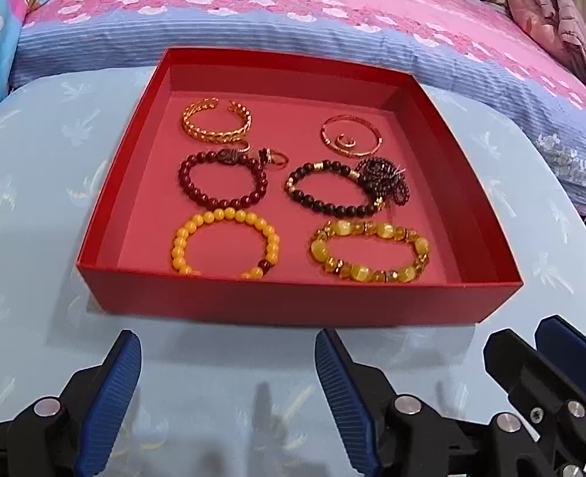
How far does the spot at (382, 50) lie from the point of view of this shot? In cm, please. About 42.8 cm from the camera.
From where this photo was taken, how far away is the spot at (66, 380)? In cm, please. 15.6 cm.
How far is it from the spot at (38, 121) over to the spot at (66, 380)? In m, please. Somewhere around 0.259 m.
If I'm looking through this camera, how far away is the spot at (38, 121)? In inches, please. That's 10.9 in.
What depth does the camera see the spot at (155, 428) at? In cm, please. About 15.5 cm from the camera.
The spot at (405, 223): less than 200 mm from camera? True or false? False
